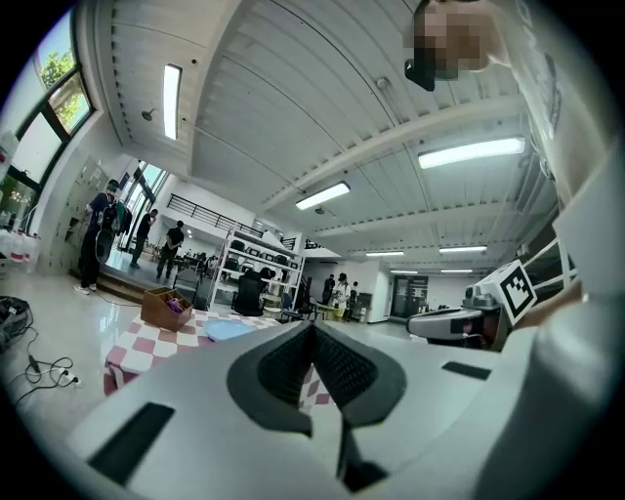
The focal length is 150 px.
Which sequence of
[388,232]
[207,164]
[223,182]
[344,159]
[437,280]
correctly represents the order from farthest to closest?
[437,280] → [388,232] → [223,182] → [207,164] → [344,159]

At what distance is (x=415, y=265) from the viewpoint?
5.523m

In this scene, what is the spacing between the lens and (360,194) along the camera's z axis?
2.603 m

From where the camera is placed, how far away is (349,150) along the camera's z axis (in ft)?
5.669

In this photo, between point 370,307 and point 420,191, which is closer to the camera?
point 420,191

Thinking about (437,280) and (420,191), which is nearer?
(420,191)

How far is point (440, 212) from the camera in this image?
2.292m

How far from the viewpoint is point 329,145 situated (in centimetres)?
173.2

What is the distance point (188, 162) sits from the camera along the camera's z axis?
207.4 centimetres

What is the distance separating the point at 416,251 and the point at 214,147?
20.147ft

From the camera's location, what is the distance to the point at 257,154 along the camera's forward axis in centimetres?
208.9

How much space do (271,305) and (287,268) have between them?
3.239ft

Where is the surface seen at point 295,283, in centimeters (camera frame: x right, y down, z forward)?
(-45.7, 101.4, 416.8)

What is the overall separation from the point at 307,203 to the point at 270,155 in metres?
1.033

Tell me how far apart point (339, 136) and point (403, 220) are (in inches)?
87.47

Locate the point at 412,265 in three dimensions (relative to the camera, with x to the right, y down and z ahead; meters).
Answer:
(4.370, 0.711, 5.597)

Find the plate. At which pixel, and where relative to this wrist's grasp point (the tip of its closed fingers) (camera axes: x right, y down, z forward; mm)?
(229, 330), offset (-398, 337, 484)

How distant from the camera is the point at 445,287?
16.170 feet
